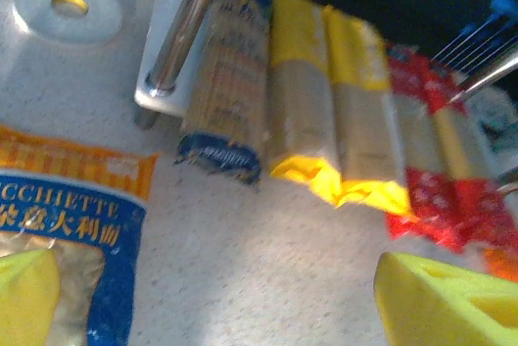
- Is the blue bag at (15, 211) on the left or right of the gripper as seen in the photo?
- Left.
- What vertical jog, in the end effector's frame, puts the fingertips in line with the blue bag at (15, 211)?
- 9.2 cm down.
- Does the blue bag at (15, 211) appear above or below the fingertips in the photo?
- Above.
